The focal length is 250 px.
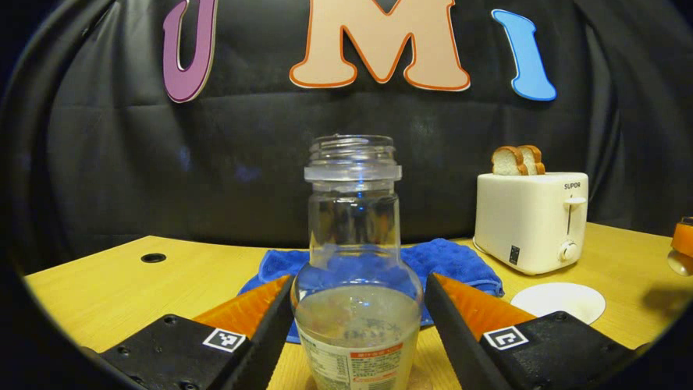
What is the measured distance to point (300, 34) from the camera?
36.1 cm

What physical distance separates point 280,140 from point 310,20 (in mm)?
266

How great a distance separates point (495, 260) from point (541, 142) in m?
0.321

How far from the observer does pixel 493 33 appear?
377 mm

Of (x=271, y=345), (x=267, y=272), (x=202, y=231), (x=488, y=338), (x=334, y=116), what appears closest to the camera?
(x=488, y=338)

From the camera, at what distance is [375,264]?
0.105 m

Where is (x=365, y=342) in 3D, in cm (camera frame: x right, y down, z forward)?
(0.7, 7.6, 9.4)

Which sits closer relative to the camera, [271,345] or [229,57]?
[271,345]

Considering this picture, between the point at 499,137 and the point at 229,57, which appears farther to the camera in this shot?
the point at 499,137

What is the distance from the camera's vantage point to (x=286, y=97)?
39.3 centimetres

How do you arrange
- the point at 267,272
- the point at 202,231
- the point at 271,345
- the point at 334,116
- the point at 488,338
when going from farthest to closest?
the point at 202,231 > the point at 334,116 > the point at 267,272 > the point at 271,345 > the point at 488,338

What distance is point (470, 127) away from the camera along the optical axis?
42.0 cm

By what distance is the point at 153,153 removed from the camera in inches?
16.41

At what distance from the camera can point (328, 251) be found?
0.344 feet

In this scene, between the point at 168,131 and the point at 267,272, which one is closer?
the point at 267,272

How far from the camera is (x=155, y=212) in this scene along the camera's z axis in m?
0.451

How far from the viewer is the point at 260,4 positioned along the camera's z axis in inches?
13.33

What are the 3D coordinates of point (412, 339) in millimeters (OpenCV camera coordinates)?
(32, 86, 106)

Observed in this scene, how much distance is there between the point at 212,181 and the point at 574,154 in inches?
32.89

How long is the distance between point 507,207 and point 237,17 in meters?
0.629

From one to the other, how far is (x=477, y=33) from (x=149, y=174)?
807 mm

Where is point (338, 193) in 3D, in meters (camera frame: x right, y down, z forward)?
(-0.003, 0.000, 0.096)

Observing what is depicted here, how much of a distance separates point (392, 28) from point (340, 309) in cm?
48.9
